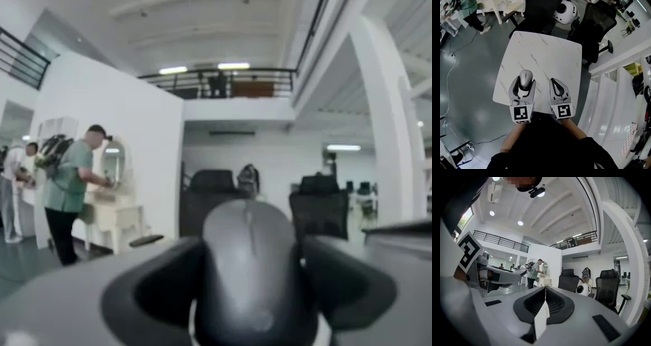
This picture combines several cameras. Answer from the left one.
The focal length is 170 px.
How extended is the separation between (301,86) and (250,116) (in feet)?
3.804

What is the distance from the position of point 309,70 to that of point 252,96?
1.669 meters

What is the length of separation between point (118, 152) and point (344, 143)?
18.747ft

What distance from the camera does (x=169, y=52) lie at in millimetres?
5449

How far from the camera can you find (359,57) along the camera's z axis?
79.2 centimetres

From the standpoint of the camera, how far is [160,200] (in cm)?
188.9

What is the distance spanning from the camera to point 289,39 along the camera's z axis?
131.17 inches

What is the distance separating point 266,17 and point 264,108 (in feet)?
10.990

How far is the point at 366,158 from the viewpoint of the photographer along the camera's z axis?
418.3 cm

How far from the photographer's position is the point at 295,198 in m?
1.230

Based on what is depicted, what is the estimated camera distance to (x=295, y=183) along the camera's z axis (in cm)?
390.1

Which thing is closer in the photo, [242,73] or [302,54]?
[302,54]

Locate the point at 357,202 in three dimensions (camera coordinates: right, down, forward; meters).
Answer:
(4.446, 1.089, 4.199)

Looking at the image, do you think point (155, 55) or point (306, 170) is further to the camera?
point (155, 55)

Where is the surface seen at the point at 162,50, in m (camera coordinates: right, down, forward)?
(-2.172, -4.448, 5.343)

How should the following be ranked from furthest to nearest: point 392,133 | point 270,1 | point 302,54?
point 270,1 → point 302,54 → point 392,133

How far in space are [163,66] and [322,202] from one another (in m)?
7.524

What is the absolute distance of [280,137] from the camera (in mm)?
4049

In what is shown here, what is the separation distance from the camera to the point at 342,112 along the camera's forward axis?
106.86 inches

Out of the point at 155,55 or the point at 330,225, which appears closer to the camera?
the point at 330,225

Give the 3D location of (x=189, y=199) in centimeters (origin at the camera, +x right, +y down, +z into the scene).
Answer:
(-19.4, 19.3, 123.0)

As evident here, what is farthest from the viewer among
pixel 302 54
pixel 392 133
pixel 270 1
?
pixel 270 1

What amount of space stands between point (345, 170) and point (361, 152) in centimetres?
93.5
